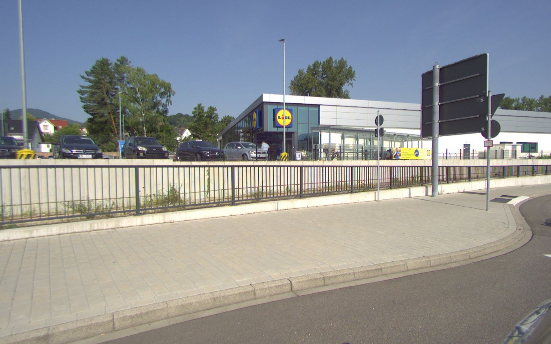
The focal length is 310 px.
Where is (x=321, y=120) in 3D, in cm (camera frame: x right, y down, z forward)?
(518, -555, 3467)

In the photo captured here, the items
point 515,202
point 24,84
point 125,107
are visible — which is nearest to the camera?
point 515,202

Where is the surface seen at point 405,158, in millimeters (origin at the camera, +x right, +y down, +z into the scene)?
(11853, -1198, 28283)

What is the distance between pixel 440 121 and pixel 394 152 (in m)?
14.2

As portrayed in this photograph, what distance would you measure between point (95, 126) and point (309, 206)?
74117 mm

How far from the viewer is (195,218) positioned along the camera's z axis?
7.63m

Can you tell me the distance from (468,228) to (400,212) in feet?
7.19

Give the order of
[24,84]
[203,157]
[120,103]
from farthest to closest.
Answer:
[120,103] → [203,157] → [24,84]

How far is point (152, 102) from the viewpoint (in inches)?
3000

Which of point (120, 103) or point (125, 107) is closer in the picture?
point (120, 103)

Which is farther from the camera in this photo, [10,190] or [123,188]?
[123,188]

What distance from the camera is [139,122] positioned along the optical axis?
7356 cm

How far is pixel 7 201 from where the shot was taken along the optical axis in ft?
40.1

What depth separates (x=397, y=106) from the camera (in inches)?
1482

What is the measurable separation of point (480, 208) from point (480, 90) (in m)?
4.75

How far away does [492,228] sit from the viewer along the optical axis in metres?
7.21

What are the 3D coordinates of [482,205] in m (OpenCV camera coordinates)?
(7.15, 1.12, 10.70)

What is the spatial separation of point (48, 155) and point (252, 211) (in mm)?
10153

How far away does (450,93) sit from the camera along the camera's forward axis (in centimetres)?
1327

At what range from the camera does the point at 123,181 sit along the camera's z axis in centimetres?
1477

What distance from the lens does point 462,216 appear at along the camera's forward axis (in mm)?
8554

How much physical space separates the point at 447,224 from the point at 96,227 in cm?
789
